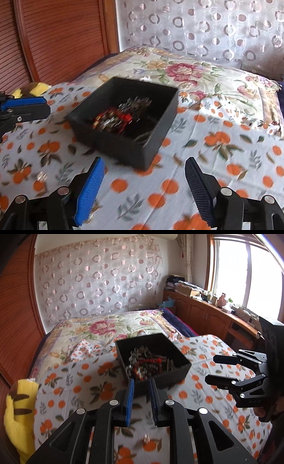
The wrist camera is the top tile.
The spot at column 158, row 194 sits 16.9 cm from the camera.
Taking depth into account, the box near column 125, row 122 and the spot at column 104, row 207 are 11.6 cm apart.
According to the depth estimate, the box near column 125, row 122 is 21.7 cm from the camera.
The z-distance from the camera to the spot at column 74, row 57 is 101.4 cm.
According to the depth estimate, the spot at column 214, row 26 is 151.9 cm from the camera.
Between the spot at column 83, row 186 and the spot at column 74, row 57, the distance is 113.4 cm.
